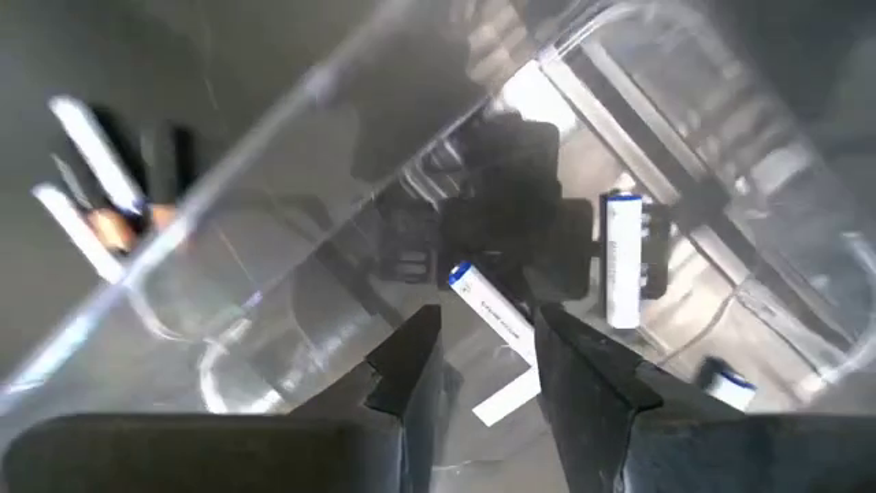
What distance along the pointing axis separates the jaws from the white battery located at column 492, row 314? Answer in m. Leave out the unit.
0.038
does the gripper's pointing line pass within 0.008 meters of the white battery located at column 492, row 314
True or false?
false
